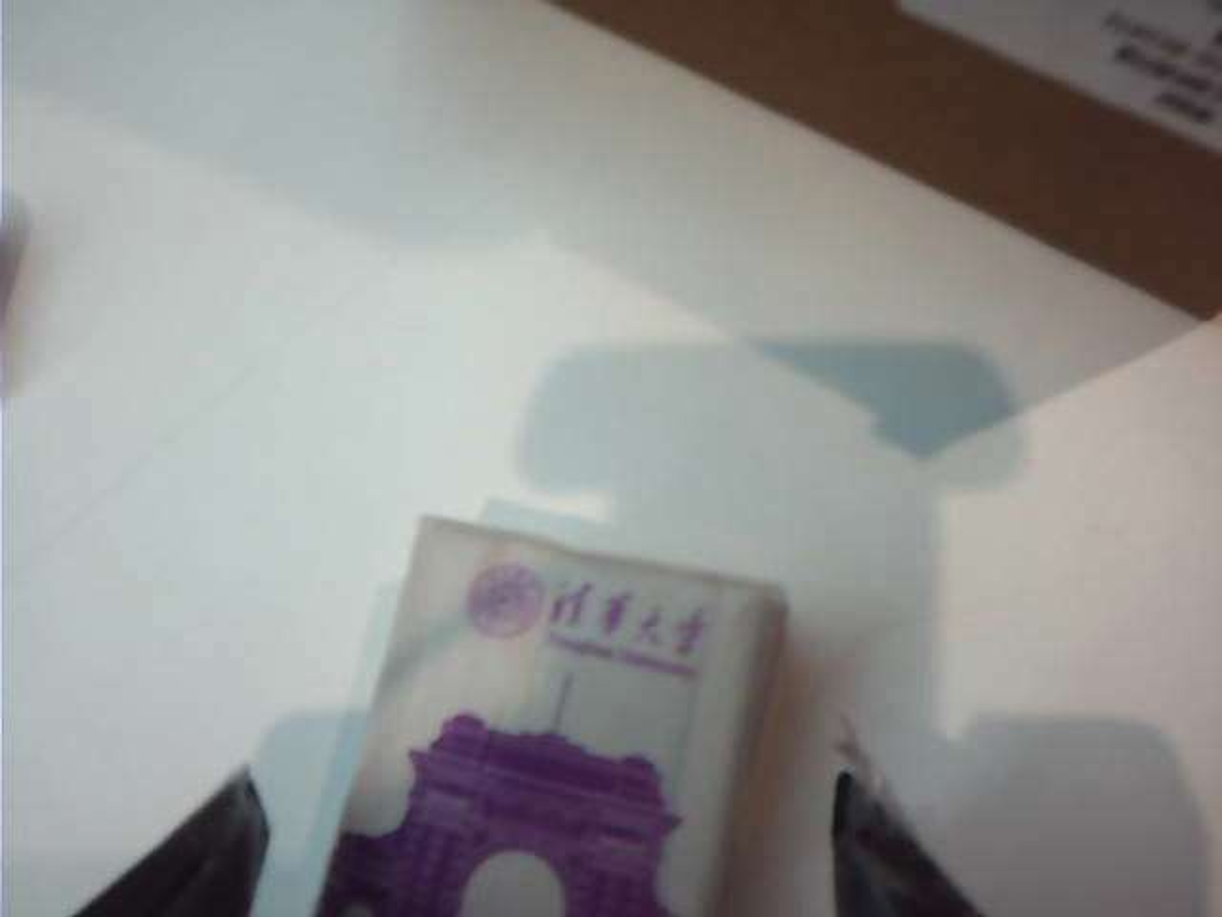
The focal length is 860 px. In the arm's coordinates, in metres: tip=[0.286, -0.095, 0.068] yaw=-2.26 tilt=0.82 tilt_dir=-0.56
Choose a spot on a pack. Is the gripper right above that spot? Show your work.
Pack: pixel (573, 747)
Going straight down, the gripper lands at: (563, 800)
Error right in the image ≈ 0.000 m
Error up in the image ≈ 0.006 m
Image right, in the arm's axes = (cos(yaw), sin(yaw)) = (cos(-2.26), sin(-2.26)) = (-0.636, -0.772)
Image up, in the arm's axes = (-sin(yaw), cos(yaw)) = (0.772, -0.636)
Move = error right × image right + error up × image up = 0.000 × (-0.636, -0.772) + 0.006 × (0.772, -0.636) = (0.005, -0.004) m
Goal = tip + move = (0.286, -0.095) + (0.005, -0.004) = (0.291, -0.099) m
Distance to move = √(0.005² + (-0.004)²) = 0.006 m
Lined up (within 0.02 m)? 0.006 < 0.02, so yes
